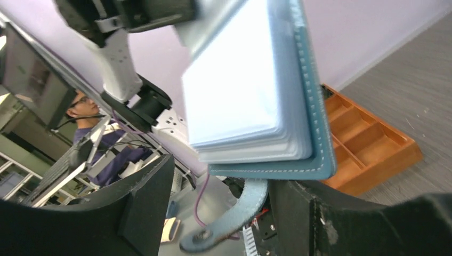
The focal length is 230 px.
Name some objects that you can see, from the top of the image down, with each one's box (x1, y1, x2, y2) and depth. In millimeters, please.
1. black monitor: [1, 23, 76, 129]; 612 mm
2. orange wooden tray: [322, 86, 423, 196]; 476 mm
3. black computer mouse: [68, 138, 93, 171]; 610 mm
4. black keyboard: [21, 139, 84, 205]; 691 mm

